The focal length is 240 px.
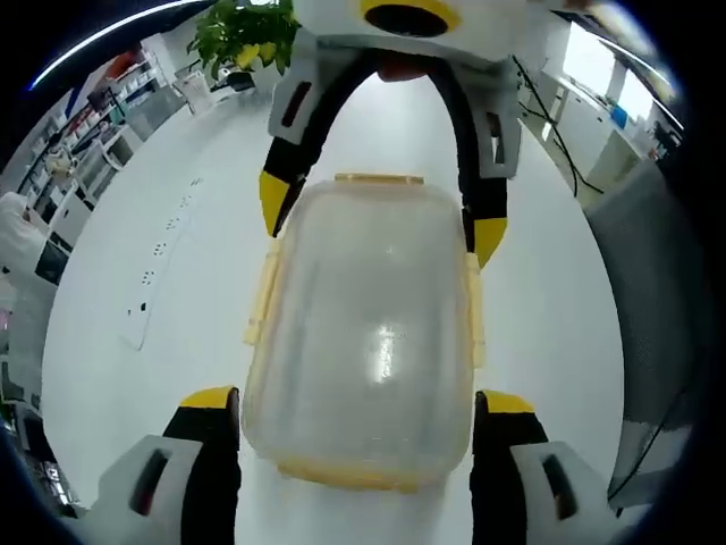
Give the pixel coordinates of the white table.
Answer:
[137, 227]

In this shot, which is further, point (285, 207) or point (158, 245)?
point (158, 245)

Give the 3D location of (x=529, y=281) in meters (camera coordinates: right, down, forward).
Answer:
(0.165, 0.000, 0.190)

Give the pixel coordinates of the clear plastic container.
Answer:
(369,341)

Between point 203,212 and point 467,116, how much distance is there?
1.007 feet

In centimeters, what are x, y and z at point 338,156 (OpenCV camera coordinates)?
(-2.6, -16.1, 28.0)

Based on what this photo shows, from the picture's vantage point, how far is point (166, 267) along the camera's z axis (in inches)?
8.86

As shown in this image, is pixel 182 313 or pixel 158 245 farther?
pixel 158 245

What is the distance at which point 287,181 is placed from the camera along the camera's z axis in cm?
11.7

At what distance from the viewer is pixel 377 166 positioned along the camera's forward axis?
0.265 m

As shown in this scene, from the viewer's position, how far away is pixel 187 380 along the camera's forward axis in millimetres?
166

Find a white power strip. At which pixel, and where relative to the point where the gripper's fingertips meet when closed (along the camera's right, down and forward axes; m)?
(159, 267), offset (-0.250, -0.068, 0.102)

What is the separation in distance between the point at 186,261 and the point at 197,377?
134 mm

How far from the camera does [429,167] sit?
10.32 inches

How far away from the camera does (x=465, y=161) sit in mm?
100

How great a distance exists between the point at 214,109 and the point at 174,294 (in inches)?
24.40

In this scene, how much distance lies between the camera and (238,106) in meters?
0.441

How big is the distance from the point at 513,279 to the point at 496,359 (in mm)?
78

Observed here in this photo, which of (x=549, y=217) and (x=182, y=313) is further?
(x=549, y=217)

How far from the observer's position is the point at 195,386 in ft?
0.539
